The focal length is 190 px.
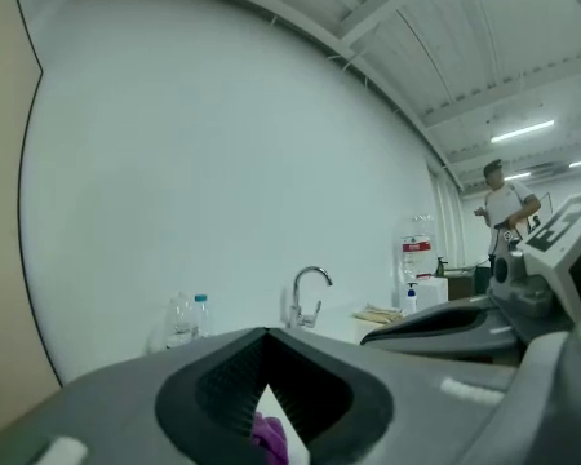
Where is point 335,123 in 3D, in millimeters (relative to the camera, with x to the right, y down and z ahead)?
(318, -740, 1228)

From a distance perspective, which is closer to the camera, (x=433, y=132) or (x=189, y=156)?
(x=189, y=156)

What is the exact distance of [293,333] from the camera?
0.101 m

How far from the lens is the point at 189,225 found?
22.84 inches

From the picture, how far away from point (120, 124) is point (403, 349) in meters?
0.859

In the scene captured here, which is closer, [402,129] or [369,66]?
[369,66]

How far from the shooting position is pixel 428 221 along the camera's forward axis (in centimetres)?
127.5

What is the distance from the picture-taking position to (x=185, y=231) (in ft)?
1.870

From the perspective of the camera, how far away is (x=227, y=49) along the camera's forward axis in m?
0.786

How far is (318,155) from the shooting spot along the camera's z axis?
3.427 ft

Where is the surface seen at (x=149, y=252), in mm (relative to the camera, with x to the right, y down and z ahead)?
(-421, 63, 492)

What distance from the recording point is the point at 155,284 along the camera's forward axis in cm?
49.0

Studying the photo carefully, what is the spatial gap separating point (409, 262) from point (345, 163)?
2.680 ft

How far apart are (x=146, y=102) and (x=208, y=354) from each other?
0.854 m

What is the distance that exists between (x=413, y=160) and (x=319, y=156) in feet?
6.651

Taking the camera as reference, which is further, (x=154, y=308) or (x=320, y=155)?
(x=320, y=155)

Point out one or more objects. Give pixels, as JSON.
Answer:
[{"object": "person", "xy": [505, 206]}, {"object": "cloth", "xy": [271, 446]}]

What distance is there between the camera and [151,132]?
0.530 meters
